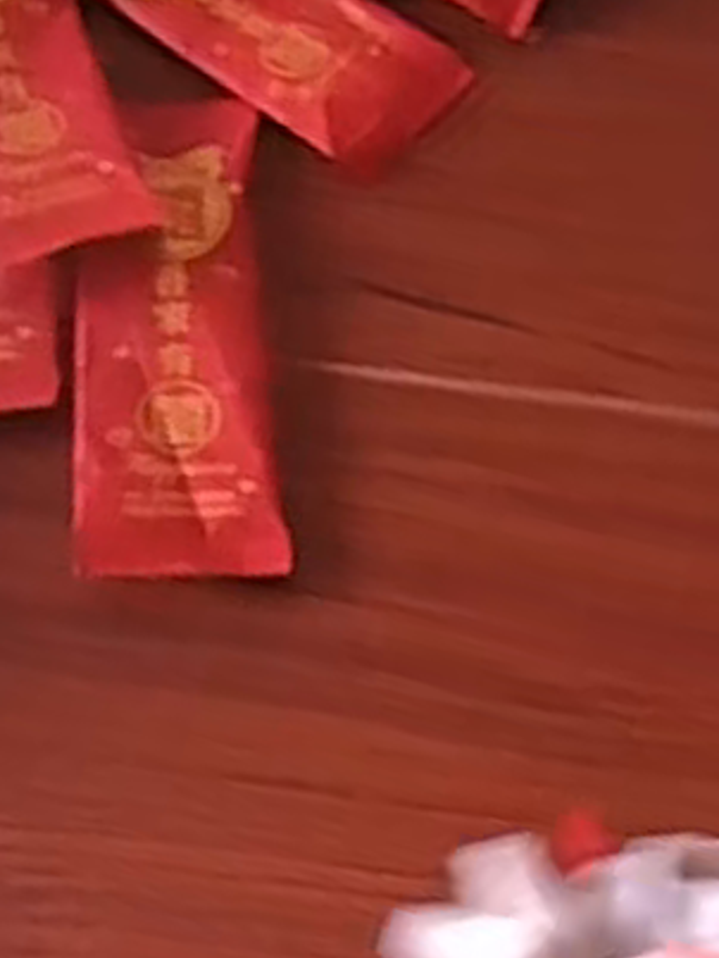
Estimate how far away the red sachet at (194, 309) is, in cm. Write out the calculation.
Opposite edges: (182, 102), (182, 578)
Physical size ≈ 11.6 cm
Size in pixels = 578 − 102 = 476 px
Focal length ≈ 1700 px
Distance = focal length × physical size ÷ size in pixels = 1700 × 11.6 ÷ 476 = 41.4 cm
